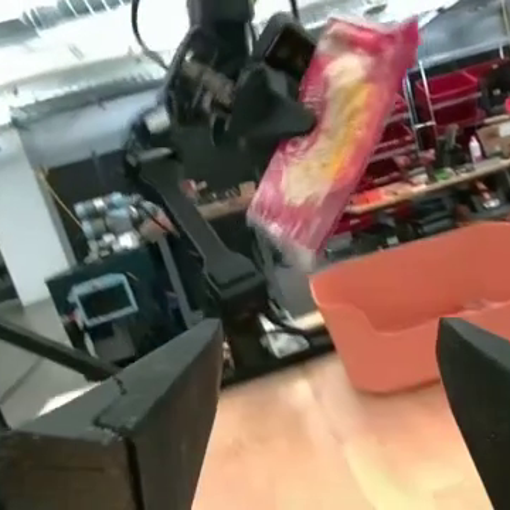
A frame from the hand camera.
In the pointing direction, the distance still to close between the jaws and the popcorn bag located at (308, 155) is 9.0 inches.
